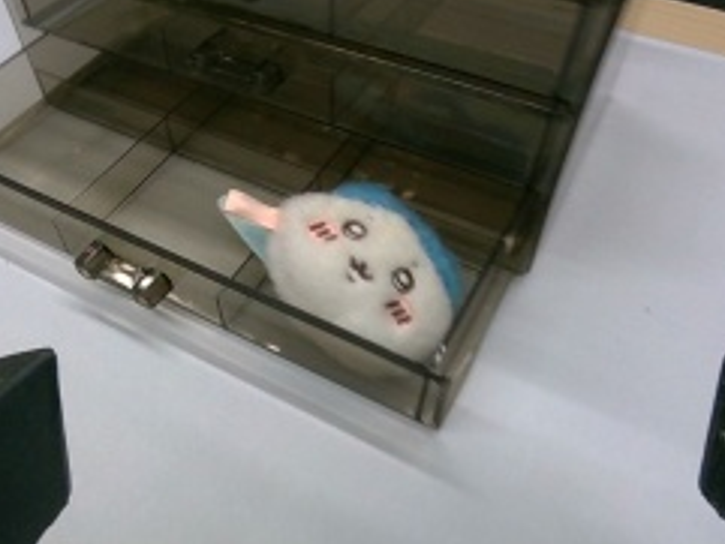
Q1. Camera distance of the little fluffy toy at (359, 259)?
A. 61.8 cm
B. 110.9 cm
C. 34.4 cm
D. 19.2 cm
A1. D.

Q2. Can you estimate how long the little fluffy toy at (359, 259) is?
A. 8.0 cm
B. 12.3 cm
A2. A.

